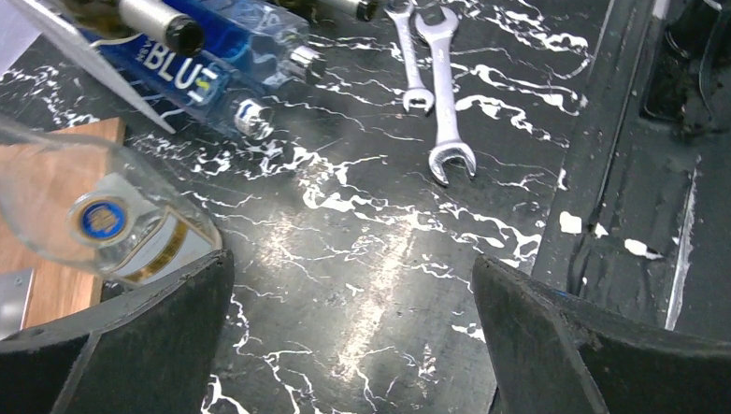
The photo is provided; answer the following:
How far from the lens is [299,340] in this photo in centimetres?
33.7

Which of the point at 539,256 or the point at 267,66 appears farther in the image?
the point at 267,66

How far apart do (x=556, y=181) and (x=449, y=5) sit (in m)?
0.251

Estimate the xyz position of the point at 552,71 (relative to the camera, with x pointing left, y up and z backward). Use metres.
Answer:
(-0.192, 0.139, -0.416)

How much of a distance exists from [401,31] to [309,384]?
0.382m

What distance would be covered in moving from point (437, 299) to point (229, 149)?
264 millimetres

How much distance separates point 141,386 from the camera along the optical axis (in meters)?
0.085

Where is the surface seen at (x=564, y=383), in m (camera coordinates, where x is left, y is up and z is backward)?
(-0.042, -0.037, -0.084)

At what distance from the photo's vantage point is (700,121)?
1.191 feet

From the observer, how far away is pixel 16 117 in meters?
0.497

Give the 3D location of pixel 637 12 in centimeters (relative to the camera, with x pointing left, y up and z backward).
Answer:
(-29.2, 20.9, -43.7)

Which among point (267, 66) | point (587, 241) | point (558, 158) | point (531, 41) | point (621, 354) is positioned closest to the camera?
point (621, 354)

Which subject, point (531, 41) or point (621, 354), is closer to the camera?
point (621, 354)

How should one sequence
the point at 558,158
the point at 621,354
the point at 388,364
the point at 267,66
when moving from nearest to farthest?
the point at 621,354
the point at 388,364
the point at 558,158
the point at 267,66

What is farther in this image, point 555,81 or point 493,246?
point 555,81

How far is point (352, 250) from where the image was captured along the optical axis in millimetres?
364

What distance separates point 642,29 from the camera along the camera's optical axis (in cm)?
42.6

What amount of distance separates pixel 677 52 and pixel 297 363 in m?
0.453

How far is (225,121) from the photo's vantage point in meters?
0.379

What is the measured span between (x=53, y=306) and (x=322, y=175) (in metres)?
0.279

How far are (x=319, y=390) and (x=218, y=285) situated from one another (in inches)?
8.77

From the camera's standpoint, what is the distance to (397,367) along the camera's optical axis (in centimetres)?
31.8

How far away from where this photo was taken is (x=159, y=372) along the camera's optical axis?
0.304 ft
